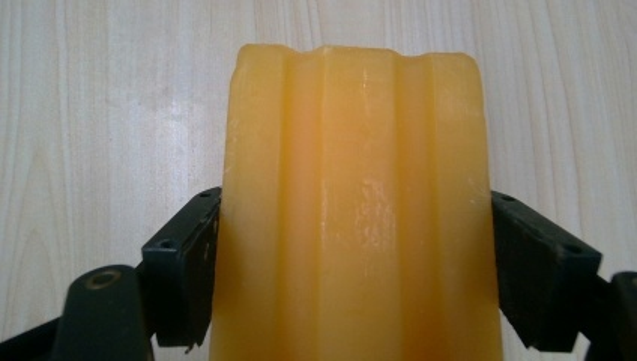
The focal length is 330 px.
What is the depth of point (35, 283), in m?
0.168
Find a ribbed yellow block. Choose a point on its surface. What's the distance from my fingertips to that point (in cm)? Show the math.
Where the fingertips would meet: at (343, 199), depth ≈ 11.2 cm
Ribbed yellow block: at (356, 259), depth ≈ 7.6 cm
Forward = object depth - fingertip depth = 7.6 - 11.2 = -3.6 cm
Right of the fingertips ≈ 0.0 cm
Down from the fingertips ≈ 1.2 cm
Straight-line distance = sqrt(forward^2 + right^2 + down^2) = sqrt((-3.6)^2 + 0.0^2 + 1.2^2) = 3.8 cm
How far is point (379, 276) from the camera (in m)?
0.076
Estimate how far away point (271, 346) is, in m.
0.075
